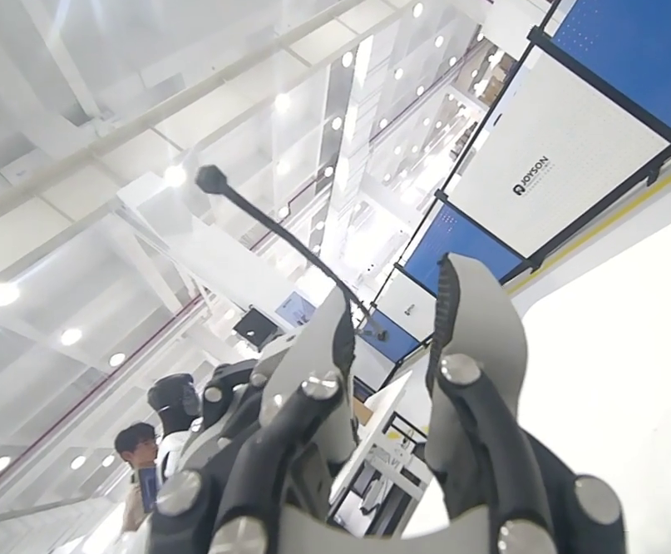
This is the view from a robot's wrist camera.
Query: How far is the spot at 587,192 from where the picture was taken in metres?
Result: 2.26 m
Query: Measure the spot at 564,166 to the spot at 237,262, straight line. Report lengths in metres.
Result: 4.94 m
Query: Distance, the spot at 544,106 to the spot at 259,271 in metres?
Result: 4.74 m
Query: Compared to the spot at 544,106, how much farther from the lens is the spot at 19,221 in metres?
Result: 3.21 m
